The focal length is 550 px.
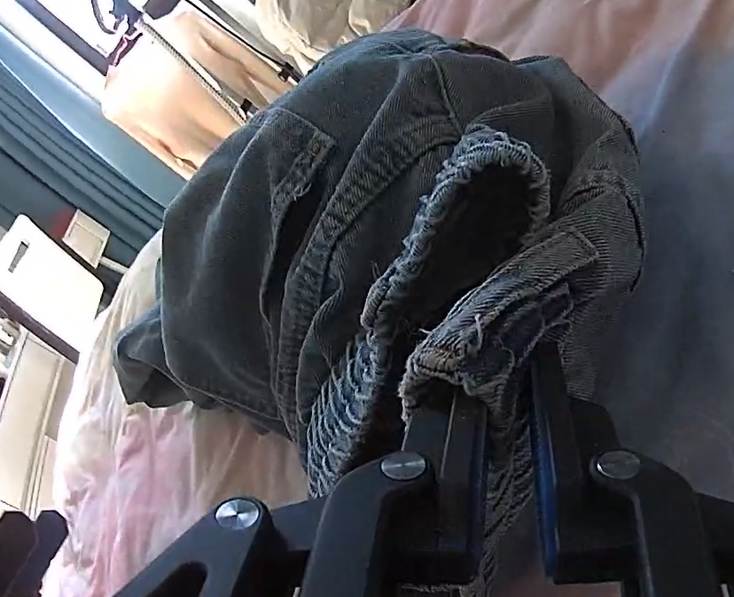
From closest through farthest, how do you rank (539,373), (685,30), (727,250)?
(539,373), (727,250), (685,30)

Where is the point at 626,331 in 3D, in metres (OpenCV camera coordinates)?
(0.100, 0.015, 0.196)

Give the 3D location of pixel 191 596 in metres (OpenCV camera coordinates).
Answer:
(-0.028, 0.043, 0.067)

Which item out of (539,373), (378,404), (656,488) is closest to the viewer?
(656,488)

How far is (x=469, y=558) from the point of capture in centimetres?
7.2

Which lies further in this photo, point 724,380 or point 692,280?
point 692,280

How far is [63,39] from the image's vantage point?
1.528 m

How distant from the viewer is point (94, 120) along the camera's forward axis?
155.4 cm

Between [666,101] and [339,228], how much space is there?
0.573 ft

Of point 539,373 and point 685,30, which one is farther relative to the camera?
point 685,30

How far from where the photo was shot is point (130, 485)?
0.463m

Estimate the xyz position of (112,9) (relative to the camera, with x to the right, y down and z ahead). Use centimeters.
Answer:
(-69.0, -67.0, 112.6)

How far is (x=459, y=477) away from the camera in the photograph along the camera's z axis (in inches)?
3.39

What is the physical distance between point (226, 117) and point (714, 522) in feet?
4.826

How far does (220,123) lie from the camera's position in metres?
1.373

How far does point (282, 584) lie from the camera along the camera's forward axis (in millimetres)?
76

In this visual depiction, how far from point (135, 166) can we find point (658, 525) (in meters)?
1.836

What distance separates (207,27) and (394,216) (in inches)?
55.44

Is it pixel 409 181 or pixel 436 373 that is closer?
pixel 436 373

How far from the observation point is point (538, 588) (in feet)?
0.582

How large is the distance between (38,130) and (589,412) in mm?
1949

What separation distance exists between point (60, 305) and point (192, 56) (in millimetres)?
739

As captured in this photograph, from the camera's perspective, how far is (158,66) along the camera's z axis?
4.087 ft
